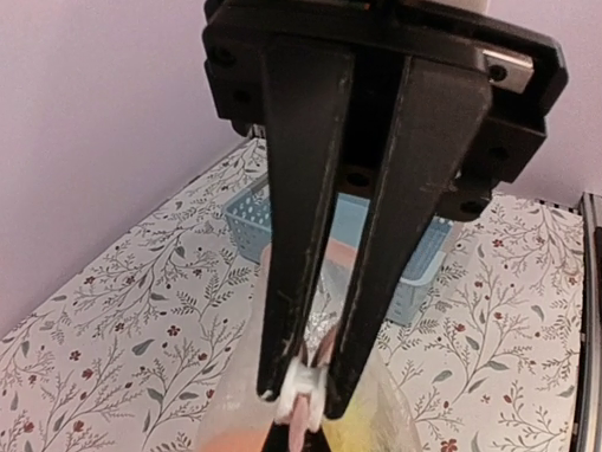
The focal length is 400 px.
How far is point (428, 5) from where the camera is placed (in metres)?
0.092

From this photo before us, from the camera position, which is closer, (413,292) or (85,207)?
(413,292)

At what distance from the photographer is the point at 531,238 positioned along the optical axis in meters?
0.561

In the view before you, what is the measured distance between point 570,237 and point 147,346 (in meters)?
0.649

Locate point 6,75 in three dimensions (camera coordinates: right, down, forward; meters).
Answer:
(-0.391, -0.202, 0.412)

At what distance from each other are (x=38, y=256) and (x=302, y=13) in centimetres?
60.5

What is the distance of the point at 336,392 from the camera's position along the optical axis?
7.9 cm

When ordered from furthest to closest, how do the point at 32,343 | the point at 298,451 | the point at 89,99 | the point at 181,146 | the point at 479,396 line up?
the point at 181,146 → the point at 89,99 → the point at 32,343 → the point at 479,396 → the point at 298,451

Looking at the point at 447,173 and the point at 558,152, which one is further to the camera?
the point at 558,152

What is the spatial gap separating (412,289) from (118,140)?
51.5 centimetres

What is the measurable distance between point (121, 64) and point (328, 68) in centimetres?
62.1

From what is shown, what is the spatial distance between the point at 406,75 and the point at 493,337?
1.444ft

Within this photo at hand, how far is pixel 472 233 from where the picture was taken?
58.2cm

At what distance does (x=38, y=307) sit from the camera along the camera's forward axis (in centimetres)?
52.7

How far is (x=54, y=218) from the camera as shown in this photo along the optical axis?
0.544 metres

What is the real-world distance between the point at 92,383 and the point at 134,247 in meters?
0.257

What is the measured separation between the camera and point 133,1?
55.2cm

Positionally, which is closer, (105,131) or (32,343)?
(32,343)

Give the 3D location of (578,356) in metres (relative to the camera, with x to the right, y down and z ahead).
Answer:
(0.335, 0.157, 0.390)

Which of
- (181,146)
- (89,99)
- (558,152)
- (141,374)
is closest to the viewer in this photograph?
(141,374)

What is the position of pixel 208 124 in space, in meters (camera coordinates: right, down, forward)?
(-0.192, -0.211, 0.808)

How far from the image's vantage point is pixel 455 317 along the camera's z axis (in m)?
0.464

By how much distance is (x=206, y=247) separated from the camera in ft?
1.996
